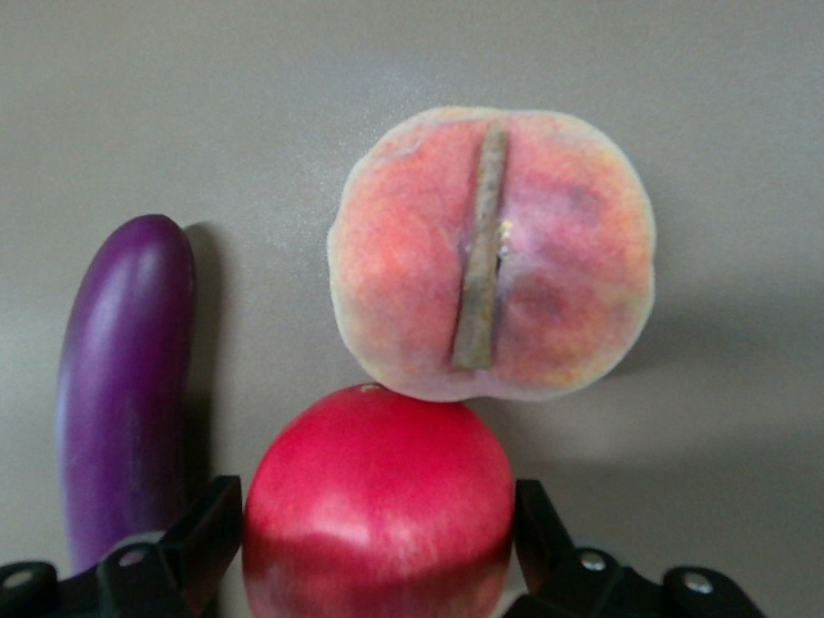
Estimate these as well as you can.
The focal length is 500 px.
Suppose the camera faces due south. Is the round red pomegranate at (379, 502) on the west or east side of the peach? east
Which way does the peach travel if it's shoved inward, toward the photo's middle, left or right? left
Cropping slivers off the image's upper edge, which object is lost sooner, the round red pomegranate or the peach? the peach
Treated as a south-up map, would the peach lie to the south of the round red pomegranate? yes
